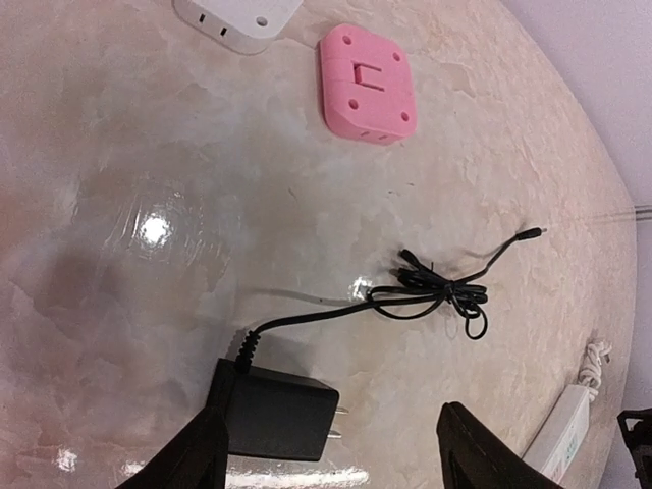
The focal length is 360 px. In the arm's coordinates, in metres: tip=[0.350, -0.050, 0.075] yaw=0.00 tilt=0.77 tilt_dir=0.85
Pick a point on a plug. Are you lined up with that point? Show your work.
Plug: at (279, 413)
Spot straight below the gripper: (273, 389)
Offset right in the image ≈ 0.002 m
Offset up in the image ≈ -0.010 m
Image right, in the arm's axes = (cos(yaw), sin(yaw)) = (cos(0.00), sin(0.00)) = (1.000, 0.000)
Image up, in the arm's axes = (-sin(yaw), cos(yaw)) = (0.000, 1.000)
Move = offset right * image right + offset up * image up = 0.002 * (1.000, 0.000) + (-0.010) * (0.000, 1.000) = (0.002, -0.010) m
Goal = tip + move = (0.350, -0.050) + (0.002, -0.010) = (0.352, -0.060) m
Distance to move = sqrt(0.002^2 + (-0.010)^2) = 0.010 m
Lined up (within 0.02 m)? 0.010 < 0.02, so yes
